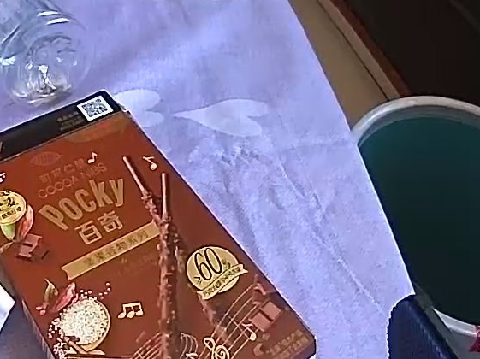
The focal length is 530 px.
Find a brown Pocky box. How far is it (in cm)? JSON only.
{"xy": [168, 333], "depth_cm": 21.5}
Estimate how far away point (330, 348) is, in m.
0.233
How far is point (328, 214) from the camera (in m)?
0.285
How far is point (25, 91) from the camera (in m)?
0.337
